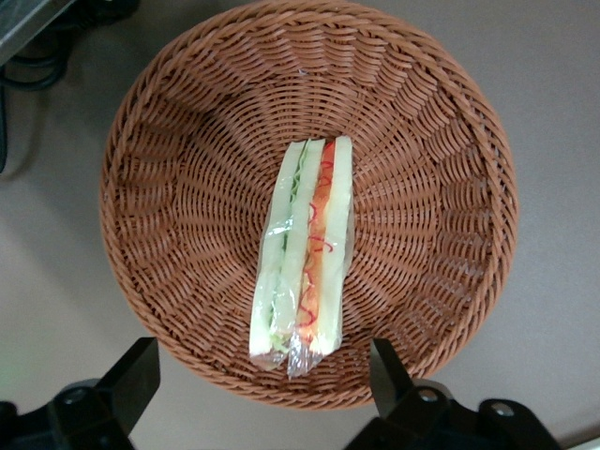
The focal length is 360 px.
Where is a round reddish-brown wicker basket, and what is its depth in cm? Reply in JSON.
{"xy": [188, 170], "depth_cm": 29.5}
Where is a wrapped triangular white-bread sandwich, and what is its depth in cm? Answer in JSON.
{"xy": [305, 253], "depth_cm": 21.2}
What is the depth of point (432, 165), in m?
0.27
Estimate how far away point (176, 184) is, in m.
0.30
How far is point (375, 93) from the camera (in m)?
0.26
